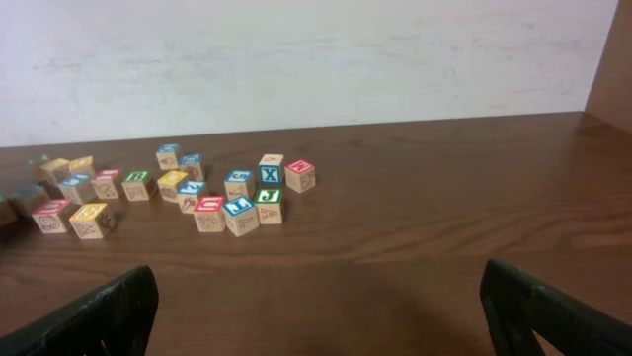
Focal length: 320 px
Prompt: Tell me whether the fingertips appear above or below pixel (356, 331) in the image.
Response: above

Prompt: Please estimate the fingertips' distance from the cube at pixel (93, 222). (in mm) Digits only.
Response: 363

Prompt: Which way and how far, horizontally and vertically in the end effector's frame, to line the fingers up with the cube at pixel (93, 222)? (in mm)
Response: left by 250, then down by 124

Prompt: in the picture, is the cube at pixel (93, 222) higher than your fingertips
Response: yes

